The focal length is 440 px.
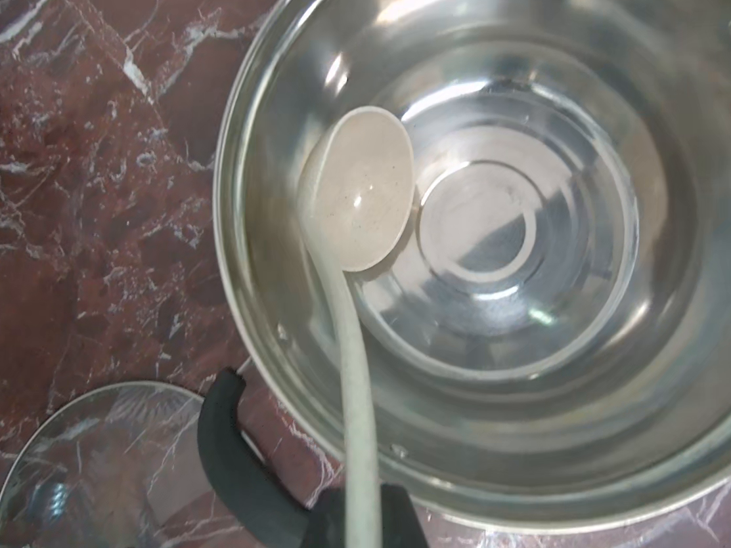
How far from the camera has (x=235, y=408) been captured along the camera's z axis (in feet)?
0.637

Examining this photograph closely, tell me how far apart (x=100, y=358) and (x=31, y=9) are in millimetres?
297

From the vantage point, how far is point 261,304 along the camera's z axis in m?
0.207

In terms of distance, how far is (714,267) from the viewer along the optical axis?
0.218 meters

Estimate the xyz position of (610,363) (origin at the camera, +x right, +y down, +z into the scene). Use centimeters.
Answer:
(13.6, 4.6, 25.0)

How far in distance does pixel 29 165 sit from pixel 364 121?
1.014ft

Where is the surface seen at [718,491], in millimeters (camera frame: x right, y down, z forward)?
(205, 118, 265)

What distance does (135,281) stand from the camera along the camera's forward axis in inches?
13.33

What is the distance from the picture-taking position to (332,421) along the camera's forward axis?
0.637 feet

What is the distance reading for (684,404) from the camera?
0.635 feet

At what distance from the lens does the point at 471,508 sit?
0.574 ft

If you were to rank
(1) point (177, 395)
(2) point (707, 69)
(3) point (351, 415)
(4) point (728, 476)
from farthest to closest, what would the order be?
(1) point (177, 395), (2) point (707, 69), (4) point (728, 476), (3) point (351, 415)

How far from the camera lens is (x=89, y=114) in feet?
1.173

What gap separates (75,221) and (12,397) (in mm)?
139

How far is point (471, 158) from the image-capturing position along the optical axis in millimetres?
299

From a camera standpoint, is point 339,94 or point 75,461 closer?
point 339,94

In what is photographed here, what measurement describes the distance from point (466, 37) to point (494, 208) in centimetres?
10.2

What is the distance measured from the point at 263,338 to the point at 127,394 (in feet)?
0.641

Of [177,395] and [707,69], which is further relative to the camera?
[177,395]

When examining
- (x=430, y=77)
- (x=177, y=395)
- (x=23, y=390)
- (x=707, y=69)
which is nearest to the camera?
(x=707, y=69)

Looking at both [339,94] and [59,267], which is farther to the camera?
[59,267]

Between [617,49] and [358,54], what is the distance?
0.452ft

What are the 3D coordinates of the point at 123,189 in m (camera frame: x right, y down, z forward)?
(-0.193, -0.064, 0.347)
